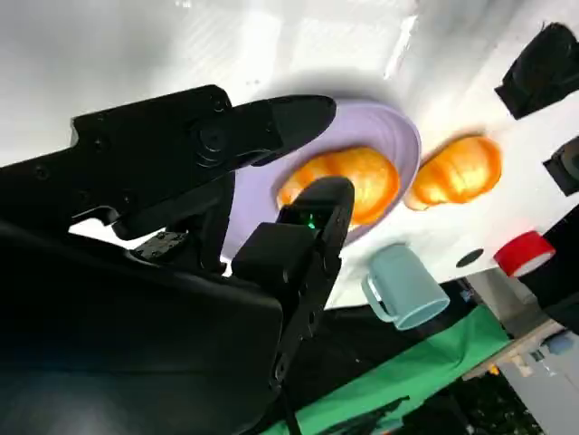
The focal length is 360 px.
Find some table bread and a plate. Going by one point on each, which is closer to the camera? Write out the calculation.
Table bread: pixel (458, 172), depth ≈ 33.4 cm
Plate: pixel (398, 136), depth ≈ 29.5 cm
Compare the depths: 29.5 < 33.4
Answer: plate
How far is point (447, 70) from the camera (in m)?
0.28
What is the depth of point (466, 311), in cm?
107.2
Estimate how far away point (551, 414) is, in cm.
204.9
